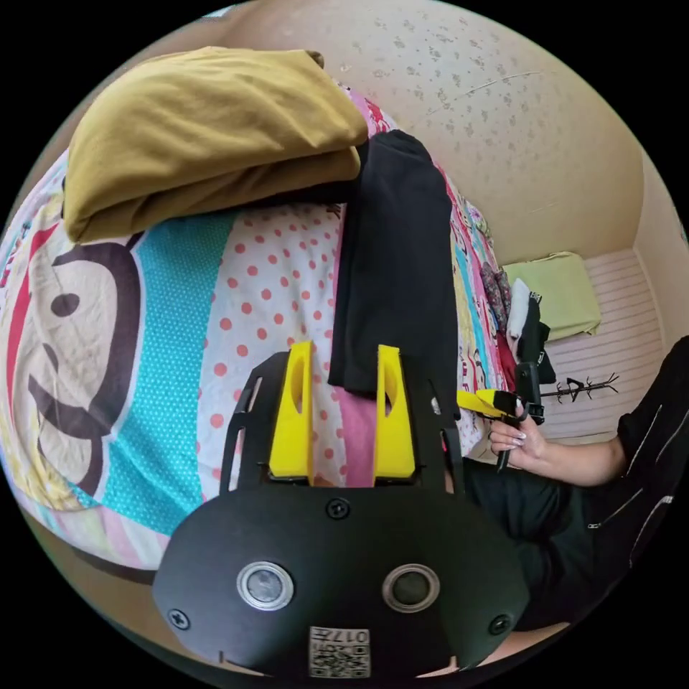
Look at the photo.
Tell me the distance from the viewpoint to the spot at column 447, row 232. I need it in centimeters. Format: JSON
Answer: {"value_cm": 52.0}
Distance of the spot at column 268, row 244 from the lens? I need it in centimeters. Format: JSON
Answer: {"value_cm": 19.0}
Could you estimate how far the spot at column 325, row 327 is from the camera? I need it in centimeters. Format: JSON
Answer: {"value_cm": 22.8}
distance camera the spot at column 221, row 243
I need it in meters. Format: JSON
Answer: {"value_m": 0.156}
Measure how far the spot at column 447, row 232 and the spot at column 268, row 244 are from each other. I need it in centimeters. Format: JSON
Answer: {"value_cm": 57.5}
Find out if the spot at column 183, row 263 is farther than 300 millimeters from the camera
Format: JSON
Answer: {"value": false}
